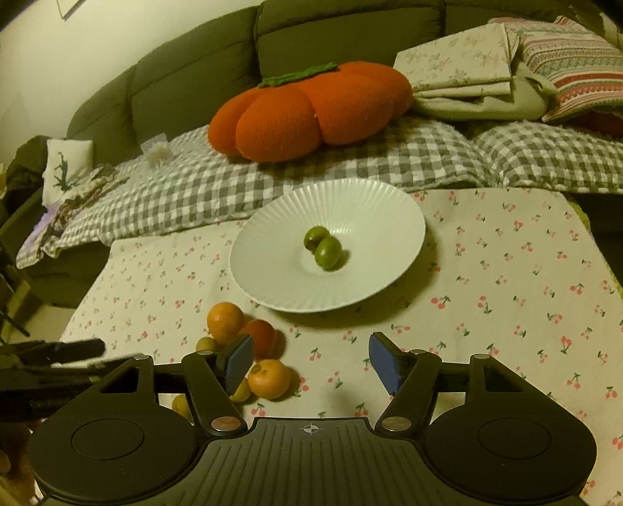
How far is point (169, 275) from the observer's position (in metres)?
0.391

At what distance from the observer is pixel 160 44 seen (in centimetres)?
83.2

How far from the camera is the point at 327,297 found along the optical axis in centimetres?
25.4

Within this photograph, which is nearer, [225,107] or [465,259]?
[465,259]

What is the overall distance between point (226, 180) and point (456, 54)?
1.710 ft

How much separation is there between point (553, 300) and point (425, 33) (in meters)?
0.769

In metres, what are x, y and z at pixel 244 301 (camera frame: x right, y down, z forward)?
(-0.075, 0.036, 0.314)

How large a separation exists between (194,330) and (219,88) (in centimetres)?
83.2

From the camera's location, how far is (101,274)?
464mm

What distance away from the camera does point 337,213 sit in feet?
1.177

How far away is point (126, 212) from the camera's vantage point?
1.639 ft

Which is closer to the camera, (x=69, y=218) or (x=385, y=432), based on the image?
(x=385, y=432)

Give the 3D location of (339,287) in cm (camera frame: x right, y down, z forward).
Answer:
(2.5, 1.6, 27.1)

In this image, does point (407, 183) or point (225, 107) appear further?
point (225, 107)

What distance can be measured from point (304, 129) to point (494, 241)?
0.908 ft

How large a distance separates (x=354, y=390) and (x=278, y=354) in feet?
0.264

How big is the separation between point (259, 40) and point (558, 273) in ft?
3.251

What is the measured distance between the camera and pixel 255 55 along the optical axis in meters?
0.746

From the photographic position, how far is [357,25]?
60.4 centimetres

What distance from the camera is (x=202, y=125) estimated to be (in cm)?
85.1

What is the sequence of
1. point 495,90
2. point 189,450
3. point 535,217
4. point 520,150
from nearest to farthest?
point 189,450, point 535,217, point 520,150, point 495,90

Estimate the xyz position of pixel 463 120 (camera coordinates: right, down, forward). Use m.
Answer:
(0.287, -0.284, 0.446)

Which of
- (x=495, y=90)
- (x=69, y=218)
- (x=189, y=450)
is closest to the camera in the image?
(x=189, y=450)
